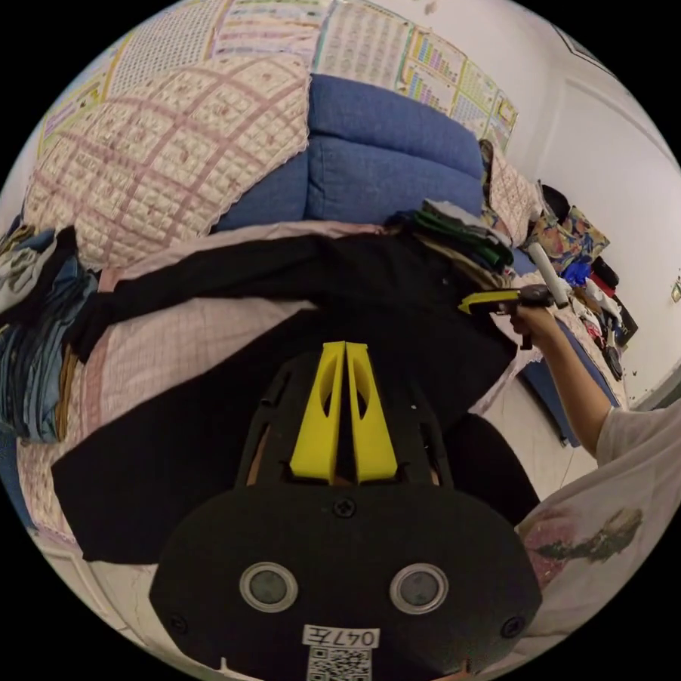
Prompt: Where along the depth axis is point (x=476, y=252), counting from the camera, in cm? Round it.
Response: 51 centimetres or so.

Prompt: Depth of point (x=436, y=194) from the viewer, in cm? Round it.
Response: Its depth is about 76 centimetres.

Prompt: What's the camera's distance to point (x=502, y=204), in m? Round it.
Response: Depth: 1.04 metres.

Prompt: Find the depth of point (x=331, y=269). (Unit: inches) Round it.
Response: That's 19 inches.

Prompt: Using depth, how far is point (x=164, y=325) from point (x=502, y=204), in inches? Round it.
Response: The distance is about 74 inches.

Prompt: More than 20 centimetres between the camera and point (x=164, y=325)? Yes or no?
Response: yes

